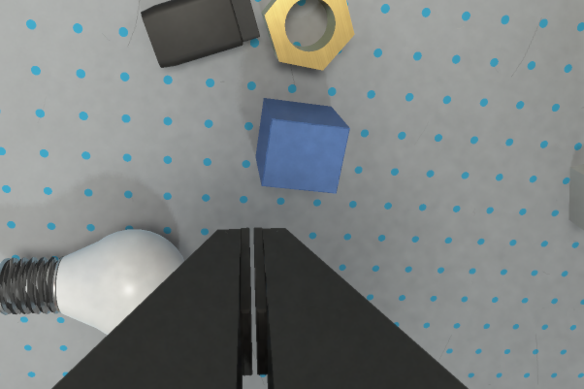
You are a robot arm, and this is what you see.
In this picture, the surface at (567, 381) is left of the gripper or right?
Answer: Right.
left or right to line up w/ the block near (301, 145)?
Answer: Right.
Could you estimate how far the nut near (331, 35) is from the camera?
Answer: About 21.0 cm.
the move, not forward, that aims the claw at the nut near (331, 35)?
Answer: Right 3.4 cm / up 2.4 cm.
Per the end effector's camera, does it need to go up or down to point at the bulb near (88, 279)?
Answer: Down.
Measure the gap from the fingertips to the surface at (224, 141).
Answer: About 13.5 cm.
